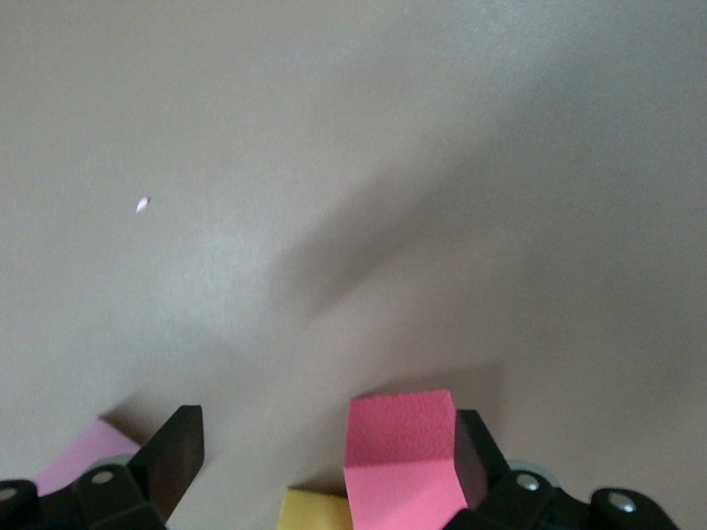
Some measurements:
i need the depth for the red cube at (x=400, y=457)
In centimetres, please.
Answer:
About 20.2 cm.
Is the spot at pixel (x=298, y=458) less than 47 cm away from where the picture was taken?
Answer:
Yep
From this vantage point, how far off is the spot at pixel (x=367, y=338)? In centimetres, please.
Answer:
Roughly 24.7 cm from the viewpoint.
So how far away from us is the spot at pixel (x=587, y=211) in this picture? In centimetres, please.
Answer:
Somewhere near 22.9 cm.
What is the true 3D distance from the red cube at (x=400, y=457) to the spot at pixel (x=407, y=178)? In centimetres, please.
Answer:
Roughly 14.0 cm in a straight line.
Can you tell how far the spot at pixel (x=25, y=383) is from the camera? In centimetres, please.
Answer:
Roughly 25.6 cm from the viewpoint.
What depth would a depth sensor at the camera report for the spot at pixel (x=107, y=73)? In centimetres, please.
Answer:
21.7 cm or so.
